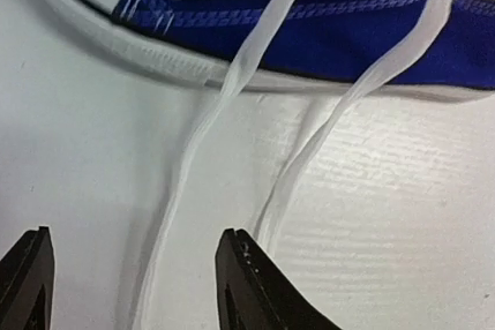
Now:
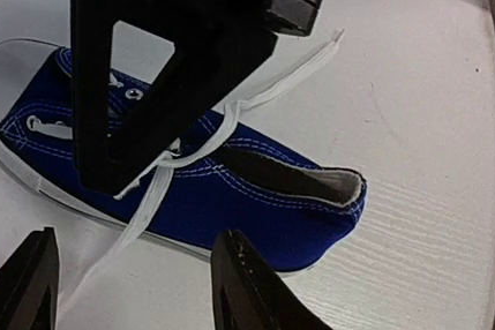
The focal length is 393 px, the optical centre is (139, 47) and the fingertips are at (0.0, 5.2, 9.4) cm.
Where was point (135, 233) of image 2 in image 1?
[363, 92]
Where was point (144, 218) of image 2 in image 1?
[384, 72]
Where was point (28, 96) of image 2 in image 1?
out of view
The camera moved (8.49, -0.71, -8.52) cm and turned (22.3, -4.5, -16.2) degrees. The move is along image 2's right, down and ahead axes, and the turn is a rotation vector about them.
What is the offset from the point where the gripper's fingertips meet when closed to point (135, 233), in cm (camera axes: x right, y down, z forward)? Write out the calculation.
In image 1: (363, 92)
Lens distortion: large, but it mostly cancels out here
Without the rotation = (363, 92) rotated by (-22.3, 4.5, 16.2) degrees = (399, 355)
Parallax in x = 399 - 135 = 264 px
Pixels from centre = 399 - 139 = 260 px
Depth = (focal length * move right - pixels from centre * move ahead) / parallax = (393 * 8.49 - 260 * (-8.52)) / 264 = (3336.57 - (-2215.2)) / 264 = 5551.77 / 264 = 21.0 cm
Right of the camera ≈ -0.2 cm
Down from the camera ≈ 10.7 cm
From the fingertips = (right, down, depth) - fingertips = (-0.2, 10.7, 21.0) - (0.0, 5.2, 9.4) = (-0.2, 5.5, 11.6) cm
Between the fingers? no
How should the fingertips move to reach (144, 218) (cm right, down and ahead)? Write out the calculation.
In image 1: (384, 72)
Lens distortion: too large to triangulate
Depth ≈ 18.9 cm
Right of the camera ≈ 0.3 cm
Down from the camera ≈ 8.8 cm
From the fingertips = (right, down, depth) - fingertips = (0.3, 8.8, 18.9) - (0.0, 5.2, 9.4) = (0.3, 3.6, 9.5) cm
Between the fingers? no
